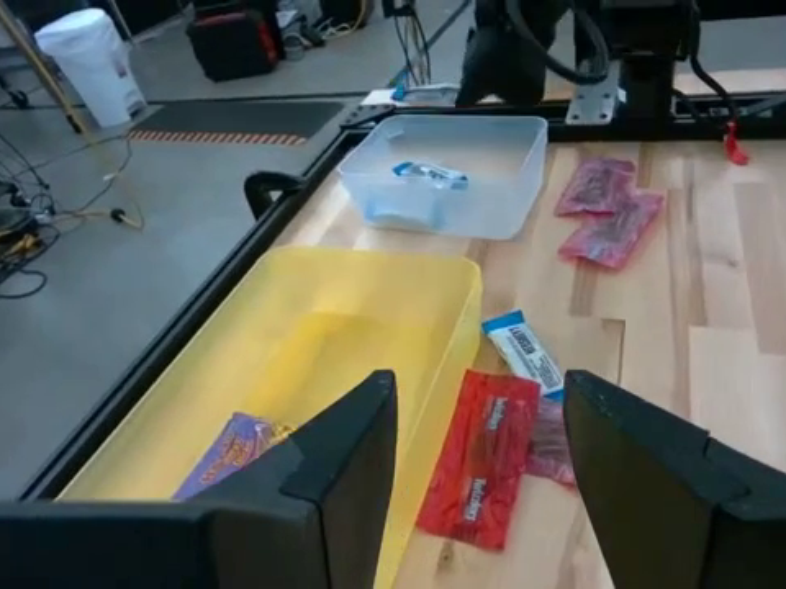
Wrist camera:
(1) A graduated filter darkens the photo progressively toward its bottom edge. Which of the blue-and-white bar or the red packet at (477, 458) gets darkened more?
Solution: the red packet
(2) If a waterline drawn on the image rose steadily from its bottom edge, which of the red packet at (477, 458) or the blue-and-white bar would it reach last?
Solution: the blue-and-white bar
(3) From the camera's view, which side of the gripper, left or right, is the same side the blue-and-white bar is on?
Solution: right
